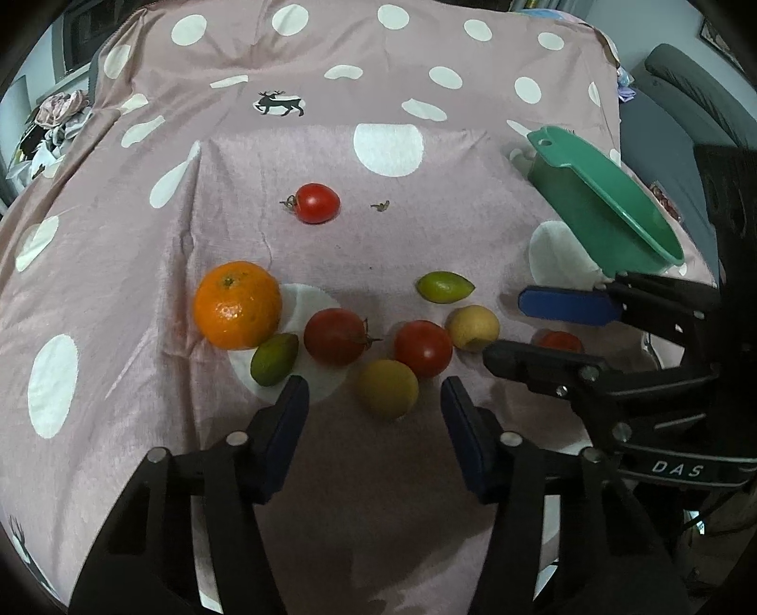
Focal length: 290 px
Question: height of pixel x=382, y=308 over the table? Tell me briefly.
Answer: Its height is 0.0 centimetres.

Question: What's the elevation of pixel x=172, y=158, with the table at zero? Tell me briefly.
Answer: It's 1.6 centimetres up.

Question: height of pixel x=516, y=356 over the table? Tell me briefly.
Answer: It's 4.2 centimetres up.

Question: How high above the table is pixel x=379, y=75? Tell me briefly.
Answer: It's 2.3 centimetres up.

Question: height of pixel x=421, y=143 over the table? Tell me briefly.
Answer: Its height is 2.0 centimetres.

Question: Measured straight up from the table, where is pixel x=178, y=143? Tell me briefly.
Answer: Its height is 1.9 centimetres.

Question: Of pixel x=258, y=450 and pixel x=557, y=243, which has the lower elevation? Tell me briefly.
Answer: Pixel x=557, y=243 is lower.

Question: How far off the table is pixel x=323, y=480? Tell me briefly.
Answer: Its height is 0.0 centimetres.

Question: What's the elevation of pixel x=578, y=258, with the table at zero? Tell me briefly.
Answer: Its height is 2.1 centimetres.

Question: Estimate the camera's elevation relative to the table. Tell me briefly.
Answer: It's 13.5 centimetres up.

